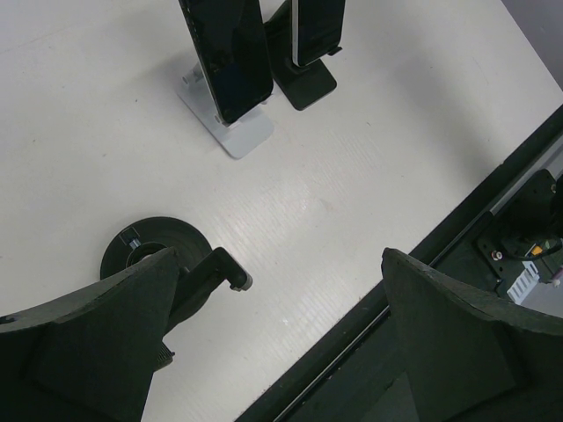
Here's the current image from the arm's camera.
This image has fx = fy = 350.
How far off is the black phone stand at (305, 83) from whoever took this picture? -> 44.0 cm
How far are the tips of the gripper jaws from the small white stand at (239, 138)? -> 28.1 cm
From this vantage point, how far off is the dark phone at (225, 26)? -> 29.0 cm
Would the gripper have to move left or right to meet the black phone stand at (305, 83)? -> right
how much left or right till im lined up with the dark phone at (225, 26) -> 4.8 cm to the left
